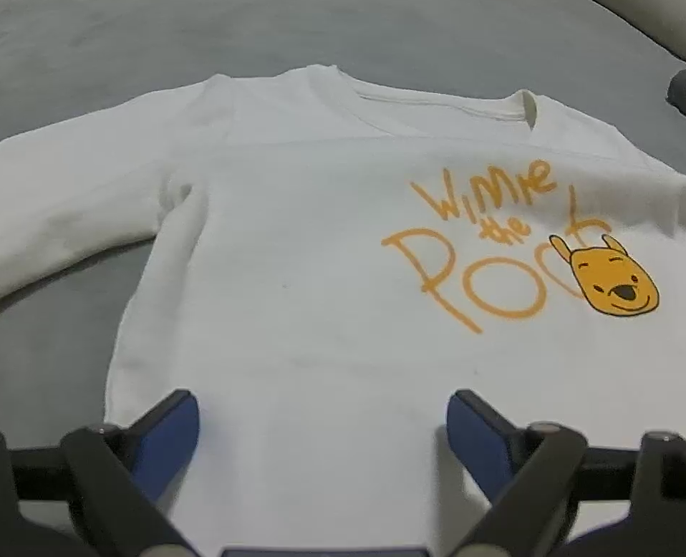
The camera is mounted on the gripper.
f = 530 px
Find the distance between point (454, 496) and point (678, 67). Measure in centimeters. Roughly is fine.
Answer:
~91 cm
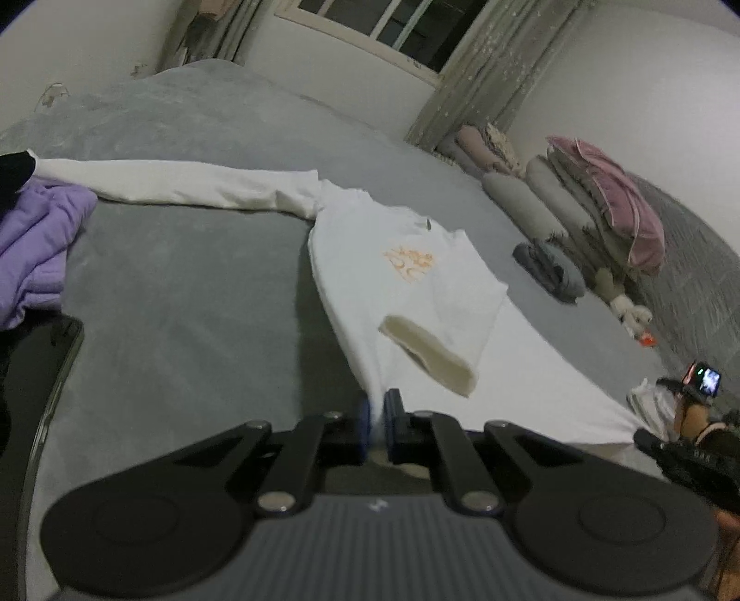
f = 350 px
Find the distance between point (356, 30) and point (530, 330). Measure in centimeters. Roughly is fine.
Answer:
~255 cm
